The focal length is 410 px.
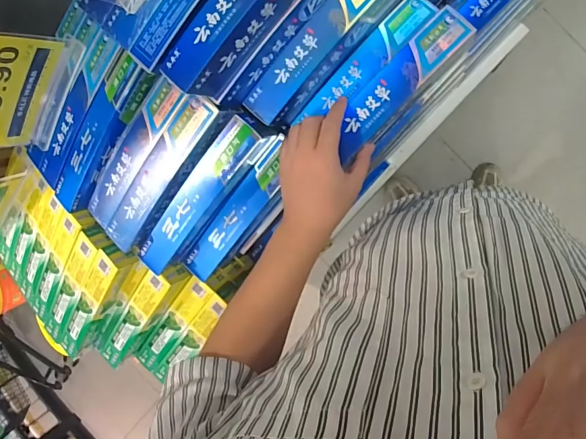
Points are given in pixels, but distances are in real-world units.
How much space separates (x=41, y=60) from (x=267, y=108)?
28.0cm

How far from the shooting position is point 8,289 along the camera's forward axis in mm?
597

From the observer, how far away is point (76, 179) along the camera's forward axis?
464 mm

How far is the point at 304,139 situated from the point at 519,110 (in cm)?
101.2

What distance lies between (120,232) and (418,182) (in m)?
1.073

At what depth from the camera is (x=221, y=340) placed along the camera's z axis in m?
0.416

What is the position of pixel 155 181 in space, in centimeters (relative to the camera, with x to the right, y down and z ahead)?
(-15.7, -4.5, 45.2)

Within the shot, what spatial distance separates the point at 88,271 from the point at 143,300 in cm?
8.7

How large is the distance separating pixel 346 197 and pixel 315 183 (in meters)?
0.035

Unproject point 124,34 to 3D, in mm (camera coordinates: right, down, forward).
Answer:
(-176, -189, 367)

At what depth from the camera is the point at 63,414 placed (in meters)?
2.323

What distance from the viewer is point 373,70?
44.4cm

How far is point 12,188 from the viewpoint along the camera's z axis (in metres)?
0.498

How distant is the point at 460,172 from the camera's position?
1.269m

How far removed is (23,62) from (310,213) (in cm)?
37.5

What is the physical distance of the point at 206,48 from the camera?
337 millimetres

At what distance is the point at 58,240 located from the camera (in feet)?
1.662

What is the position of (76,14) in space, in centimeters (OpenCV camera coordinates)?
(-27.6, -25.8, 41.8)
